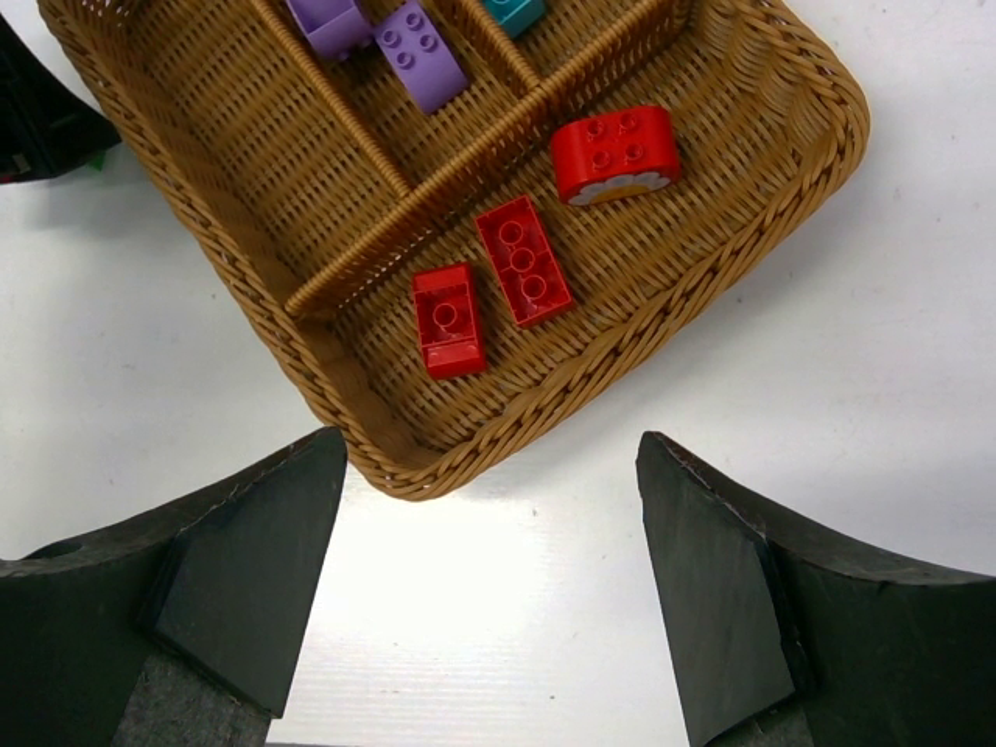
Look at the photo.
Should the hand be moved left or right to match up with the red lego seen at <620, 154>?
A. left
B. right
B

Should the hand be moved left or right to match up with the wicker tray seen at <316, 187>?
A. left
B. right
A

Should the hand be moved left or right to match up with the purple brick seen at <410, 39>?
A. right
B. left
B

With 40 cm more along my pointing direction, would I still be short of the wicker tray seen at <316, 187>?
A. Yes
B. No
B

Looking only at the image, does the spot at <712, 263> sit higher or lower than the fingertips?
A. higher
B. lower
A

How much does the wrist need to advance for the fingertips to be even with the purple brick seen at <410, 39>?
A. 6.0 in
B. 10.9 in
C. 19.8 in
B

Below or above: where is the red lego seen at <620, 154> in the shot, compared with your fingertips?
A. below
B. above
B

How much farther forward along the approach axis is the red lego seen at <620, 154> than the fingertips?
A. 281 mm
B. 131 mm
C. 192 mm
C

